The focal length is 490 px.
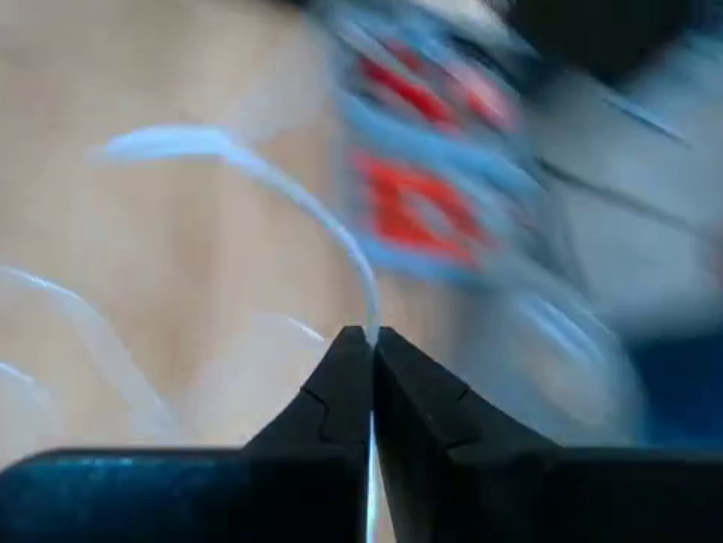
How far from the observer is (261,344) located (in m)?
0.28

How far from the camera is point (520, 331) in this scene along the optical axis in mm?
326

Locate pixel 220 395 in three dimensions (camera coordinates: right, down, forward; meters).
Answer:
(-0.076, 0.067, 0.256)

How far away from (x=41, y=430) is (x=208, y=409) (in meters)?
0.08

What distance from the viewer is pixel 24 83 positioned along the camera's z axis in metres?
0.28

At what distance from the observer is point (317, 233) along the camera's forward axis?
1.116 ft

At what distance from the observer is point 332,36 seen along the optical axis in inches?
17.66

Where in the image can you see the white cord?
(371, 293)

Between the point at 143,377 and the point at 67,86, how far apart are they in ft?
0.64

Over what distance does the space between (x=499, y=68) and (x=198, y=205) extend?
0.39 metres

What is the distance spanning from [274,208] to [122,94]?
12.6 cm

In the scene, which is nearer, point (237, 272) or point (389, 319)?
point (237, 272)

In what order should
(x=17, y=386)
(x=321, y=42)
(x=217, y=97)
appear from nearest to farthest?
(x=17, y=386) < (x=217, y=97) < (x=321, y=42)

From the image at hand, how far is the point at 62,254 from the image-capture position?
0.806 ft

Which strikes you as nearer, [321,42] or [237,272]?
[237,272]

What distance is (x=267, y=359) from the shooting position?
0.28m

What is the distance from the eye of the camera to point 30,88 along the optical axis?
27.6 cm

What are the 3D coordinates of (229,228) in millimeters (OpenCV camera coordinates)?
(-85, -28, 306)
